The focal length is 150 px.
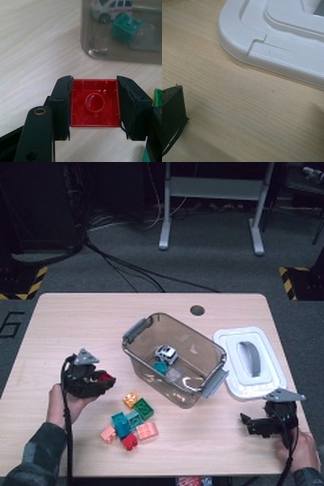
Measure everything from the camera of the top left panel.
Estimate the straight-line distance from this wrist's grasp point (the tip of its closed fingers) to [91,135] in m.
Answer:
0.073

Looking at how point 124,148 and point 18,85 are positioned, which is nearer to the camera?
point 124,148

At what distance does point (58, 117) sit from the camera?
78 millimetres

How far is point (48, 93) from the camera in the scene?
0.182 metres

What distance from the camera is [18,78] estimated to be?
0.617 ft

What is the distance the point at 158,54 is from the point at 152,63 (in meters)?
0.020

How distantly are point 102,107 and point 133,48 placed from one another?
157 millimetres

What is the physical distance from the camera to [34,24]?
23.2cm

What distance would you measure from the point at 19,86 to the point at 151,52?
0.194 meters

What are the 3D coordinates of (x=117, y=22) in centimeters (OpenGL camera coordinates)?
(5.3, 8.5, -21.1)

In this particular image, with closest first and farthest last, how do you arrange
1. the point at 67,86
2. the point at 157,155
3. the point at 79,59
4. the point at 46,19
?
the point at 157,155, the point at 67,86, the point at 79,59, the point at 46,19

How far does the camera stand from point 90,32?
0.756 ft

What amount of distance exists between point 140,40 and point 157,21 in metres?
0.064

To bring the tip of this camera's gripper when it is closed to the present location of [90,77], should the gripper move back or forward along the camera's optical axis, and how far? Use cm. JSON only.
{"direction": "forward", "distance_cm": 8.3}

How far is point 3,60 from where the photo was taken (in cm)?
19.8

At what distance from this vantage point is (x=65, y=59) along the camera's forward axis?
207mm

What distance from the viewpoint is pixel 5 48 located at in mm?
208

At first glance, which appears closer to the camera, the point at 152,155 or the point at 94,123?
the point at 152,155

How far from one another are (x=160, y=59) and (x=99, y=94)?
165mm

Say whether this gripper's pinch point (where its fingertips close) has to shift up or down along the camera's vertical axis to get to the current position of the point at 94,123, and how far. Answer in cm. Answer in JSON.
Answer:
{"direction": "down", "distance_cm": 2.0}

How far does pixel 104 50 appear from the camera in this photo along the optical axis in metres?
0.216

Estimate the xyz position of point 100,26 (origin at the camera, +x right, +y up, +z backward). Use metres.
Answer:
(0.032, 0.089, -0.238)

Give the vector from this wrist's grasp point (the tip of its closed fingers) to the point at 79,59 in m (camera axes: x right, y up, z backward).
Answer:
(-0.013, 0.038, -0.095)

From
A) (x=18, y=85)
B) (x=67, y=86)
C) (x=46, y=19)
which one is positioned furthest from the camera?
(x=46, y=19)

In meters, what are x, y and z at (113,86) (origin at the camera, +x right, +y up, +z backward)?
(0.024, -0.004, -0.109)

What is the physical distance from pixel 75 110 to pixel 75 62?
118 mm
